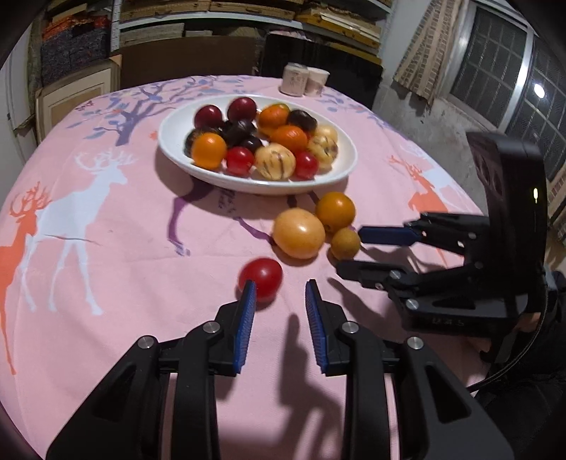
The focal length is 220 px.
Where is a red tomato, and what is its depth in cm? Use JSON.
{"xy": [266, 272], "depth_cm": 13.7}
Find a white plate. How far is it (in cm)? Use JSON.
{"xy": [175, 126], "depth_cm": 23.8}
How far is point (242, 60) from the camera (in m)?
1.009
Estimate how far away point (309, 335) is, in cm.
13.7
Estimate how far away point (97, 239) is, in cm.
14.1
